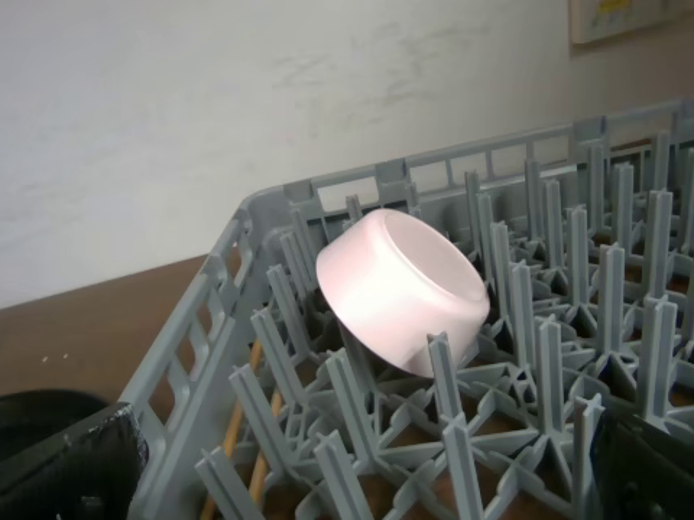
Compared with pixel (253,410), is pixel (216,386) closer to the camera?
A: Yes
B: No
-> B
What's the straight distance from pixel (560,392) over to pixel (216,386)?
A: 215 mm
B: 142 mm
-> A
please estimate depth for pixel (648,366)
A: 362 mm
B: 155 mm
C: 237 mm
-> C
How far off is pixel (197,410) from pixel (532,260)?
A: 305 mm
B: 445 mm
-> A
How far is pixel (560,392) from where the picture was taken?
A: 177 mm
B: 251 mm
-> B
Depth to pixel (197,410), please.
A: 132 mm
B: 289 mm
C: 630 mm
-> B
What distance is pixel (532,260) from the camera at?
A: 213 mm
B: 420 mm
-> B
